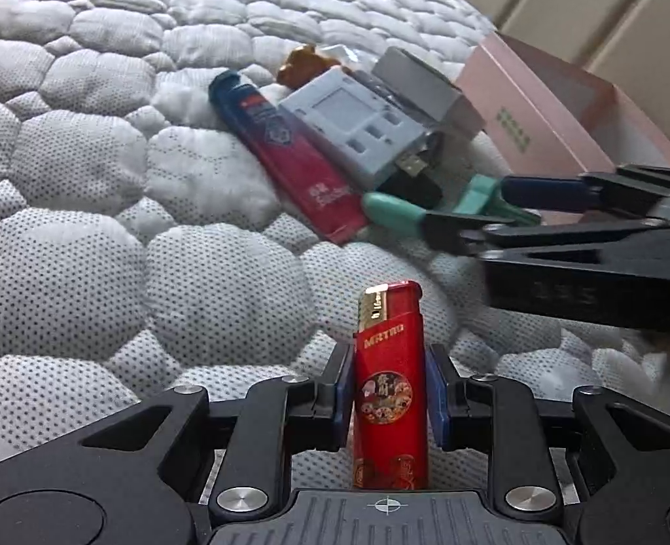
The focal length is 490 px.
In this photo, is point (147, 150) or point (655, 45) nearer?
point (147, 150)

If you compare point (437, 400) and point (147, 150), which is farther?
point (147, 150)

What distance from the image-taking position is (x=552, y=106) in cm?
32.0

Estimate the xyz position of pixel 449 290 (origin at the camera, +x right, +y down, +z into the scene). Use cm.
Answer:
(5.8, 0.9, 24.5)

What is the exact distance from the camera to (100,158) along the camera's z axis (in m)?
0.21

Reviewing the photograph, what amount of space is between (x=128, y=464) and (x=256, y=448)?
0.86 inches

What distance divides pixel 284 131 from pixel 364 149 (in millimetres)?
45

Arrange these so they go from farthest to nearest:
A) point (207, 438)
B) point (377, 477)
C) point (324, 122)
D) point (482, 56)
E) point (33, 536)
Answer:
point (482, 56), point (324, 122), point (377, 477), point (207, 438), point (33, 536)

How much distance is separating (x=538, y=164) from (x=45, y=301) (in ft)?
1.07

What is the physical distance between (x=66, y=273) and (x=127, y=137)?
9.1 centimetres

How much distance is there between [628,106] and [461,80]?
8.14 inches

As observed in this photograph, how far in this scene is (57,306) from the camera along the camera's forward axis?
0.16 metres

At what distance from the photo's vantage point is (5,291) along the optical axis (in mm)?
154

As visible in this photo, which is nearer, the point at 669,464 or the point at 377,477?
the point at 669,464

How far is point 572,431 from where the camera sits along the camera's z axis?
86 millimetres

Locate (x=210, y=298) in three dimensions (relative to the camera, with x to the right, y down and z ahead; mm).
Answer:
(-49, 10, 189)

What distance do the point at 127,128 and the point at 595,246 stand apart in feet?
0.74

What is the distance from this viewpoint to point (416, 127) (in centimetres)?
27.2

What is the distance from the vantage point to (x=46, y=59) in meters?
0.24

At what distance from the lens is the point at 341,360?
0.13 meters

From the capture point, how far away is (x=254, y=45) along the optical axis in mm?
341

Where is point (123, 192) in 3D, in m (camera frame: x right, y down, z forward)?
(-0.098, -0.035, 0.209)

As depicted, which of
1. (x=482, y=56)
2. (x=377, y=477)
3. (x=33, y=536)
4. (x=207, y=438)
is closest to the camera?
(x=33, y=536)
